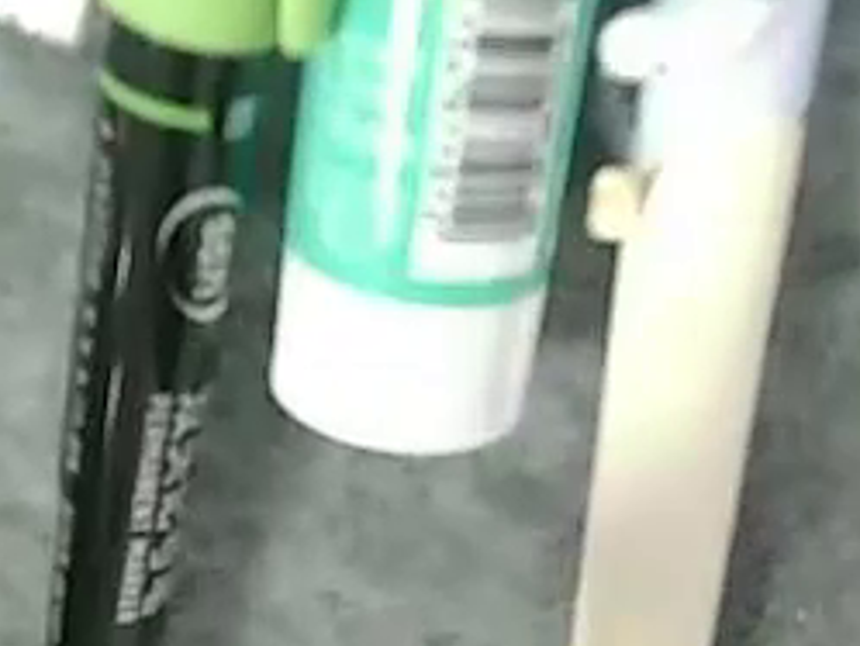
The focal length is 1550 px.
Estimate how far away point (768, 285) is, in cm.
11.4
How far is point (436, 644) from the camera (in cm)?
14.2
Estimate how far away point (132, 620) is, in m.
0.129
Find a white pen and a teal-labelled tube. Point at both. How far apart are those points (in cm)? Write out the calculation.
White pen: pixel (675, 433), depth: about 11.8 cm
Teal-labelled tube: pixel (467, 60), depth: about 9.8 cm
Offset in the image plane: about 2.6 cm
Depth offset = 11.8 - 9.8 = 2.0 cm
Distance = sqrt(offset in the image plane^2 + depth offset^2) = sqrt(2.6^2 + 2.0^2) = 3.3 cm
